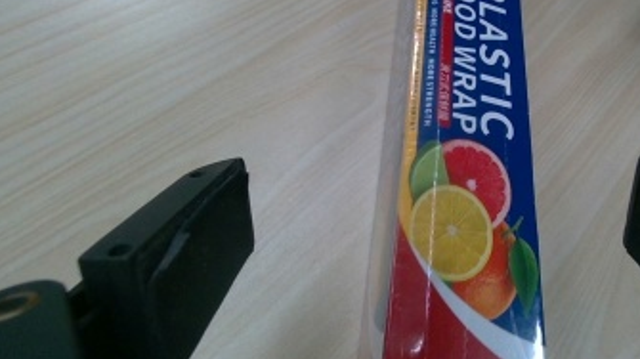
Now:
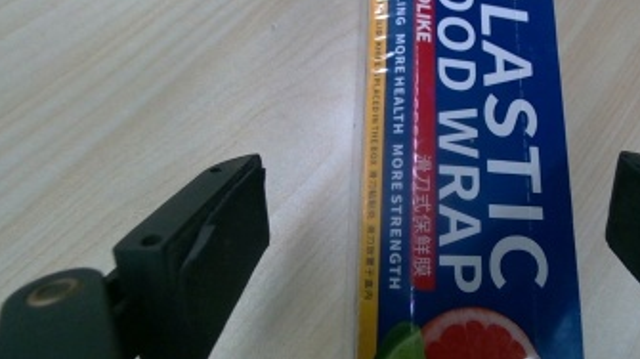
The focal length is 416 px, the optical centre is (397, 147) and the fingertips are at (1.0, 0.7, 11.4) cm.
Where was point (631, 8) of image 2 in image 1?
[577, 43]
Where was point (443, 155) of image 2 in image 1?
[456, 66]
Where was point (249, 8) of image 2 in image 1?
[325, 11]
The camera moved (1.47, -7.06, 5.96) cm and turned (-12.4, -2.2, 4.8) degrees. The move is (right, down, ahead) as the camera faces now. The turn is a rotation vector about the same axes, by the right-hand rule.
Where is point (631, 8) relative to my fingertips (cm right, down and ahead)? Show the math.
Same point in image 1: (577, 43)
Lens distortion: small
With the camera's turn undone = (577, 43) rotated by (12.4, 2.2, -4.8) degrees = (599, -80)
Shift in y = -80 − 8 = -88 px
Pixels from centre = -80 − 147 = -227 px
Depth = (focal length × move down − pixels from centre × move ahead) ÷ shift = (416 × (-7.06) − (-227) × 5.96) ÷ (-88) = (-2936.96 − (-1352.92)) ÷ (-88) = -1584.04 ÷ (-88) = 18.0 cm
Right of the camera = (x − centre x) × depth ÷ focal length = (631 − 397) × 18.0 ÷ 416 = 10.1 cm
Down from the camera = (y − centre y) × depth ÷ focal length = (8 − 147) × 18.0 ÷ 416 = -6.0 cm
Offset = (right, down, depth) − fingertips = (10.1, -6.0, 18.0) − (1.0, 0.7, 11.4) = (9.1, -6.7, 6.6) cm
Between the fingers? no
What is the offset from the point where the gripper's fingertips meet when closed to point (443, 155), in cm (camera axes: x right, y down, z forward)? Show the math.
Same point in image 1: (456, 66)
Lens distortion: small
With the camera's turn undone = (456, 66) rotated by (12.4, 2.2, -4.8) degrees = (466, -40)
Shift in y = -40 − 155 = -195 px
Pixels from centre = -40 − 147 = -187 px
Depth = (focal length × move down − pixels from centre × move ahead) ÷ shift = (416 × (-7.06) − (-187) × 5.96) ÷ (-195) = (-2936.96 − (-1114.52)) ÷ (-195) = -1822.44 ÷ (-195) = 9.3 cm
Right of the camera = (x − centre x) × depth ÷ focal length = (443 − 397) × 9.3 ÷ 416 = 1.0 cm
Down from the camera = (y − centre y) × depth ÷ focal length = (155 − 147) × 9.3 ÷ 416 = 0.2 cm
Offset = (right, down, depth) − fingertips = (1.0, 0.2, 9.3) − (1.0, 0.7, 11.4) = (0.0, -0.5, -2.1) cm
Between the fingers? maybe
